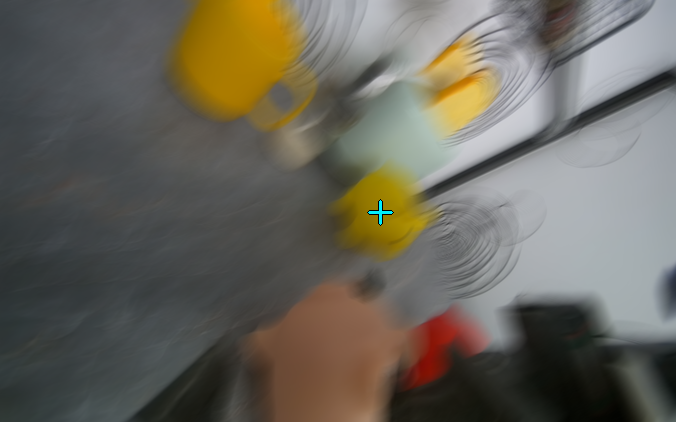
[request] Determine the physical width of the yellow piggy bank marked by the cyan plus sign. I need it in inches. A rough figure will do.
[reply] Around 4 inches.
